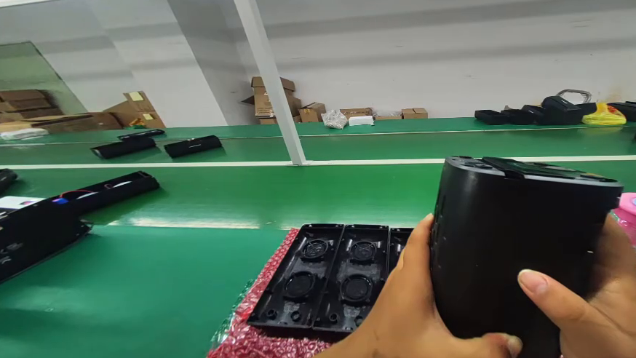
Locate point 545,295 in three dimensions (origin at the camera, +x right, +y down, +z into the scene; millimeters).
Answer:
(113, 79, 103)

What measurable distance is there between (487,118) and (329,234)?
127.5cm

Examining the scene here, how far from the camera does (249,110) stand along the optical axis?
3.748 metres

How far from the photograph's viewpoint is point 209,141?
1.446m

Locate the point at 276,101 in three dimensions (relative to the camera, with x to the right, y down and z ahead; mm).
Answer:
(-135, -347, 785)

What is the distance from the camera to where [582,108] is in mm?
837

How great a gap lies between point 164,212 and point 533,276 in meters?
0.944

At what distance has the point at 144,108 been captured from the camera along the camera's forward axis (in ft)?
15.496

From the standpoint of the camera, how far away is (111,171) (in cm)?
107.1

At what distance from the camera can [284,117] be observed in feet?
2.730

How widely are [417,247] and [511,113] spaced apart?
1453mm

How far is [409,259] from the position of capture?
181 mm

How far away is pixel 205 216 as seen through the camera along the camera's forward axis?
787 mm

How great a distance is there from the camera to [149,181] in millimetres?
1028

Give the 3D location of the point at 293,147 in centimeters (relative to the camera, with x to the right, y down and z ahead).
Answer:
(-8.9, -16.4, 91.8)

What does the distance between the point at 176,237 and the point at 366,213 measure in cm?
47.5
